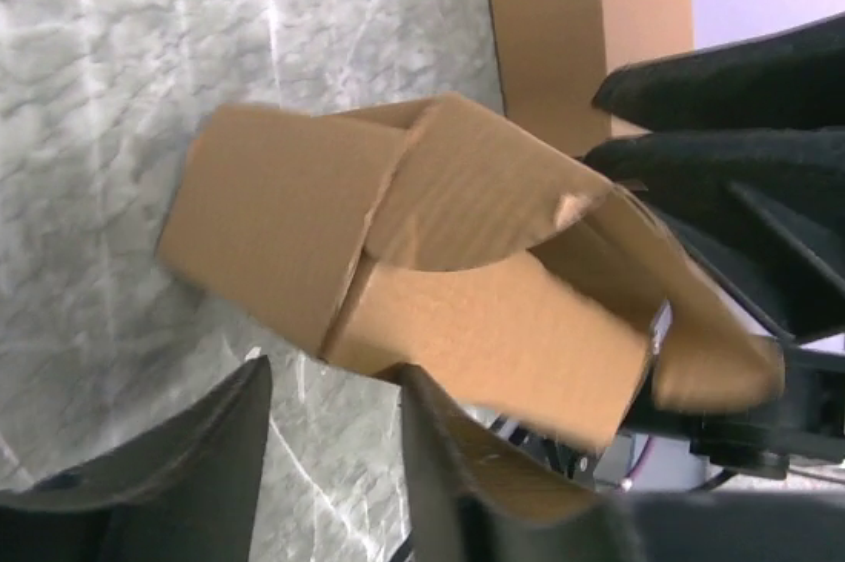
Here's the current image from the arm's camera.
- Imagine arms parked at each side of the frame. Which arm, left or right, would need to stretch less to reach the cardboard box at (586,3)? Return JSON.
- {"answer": "right"}
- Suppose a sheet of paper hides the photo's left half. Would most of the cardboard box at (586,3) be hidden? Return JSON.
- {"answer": "no"}
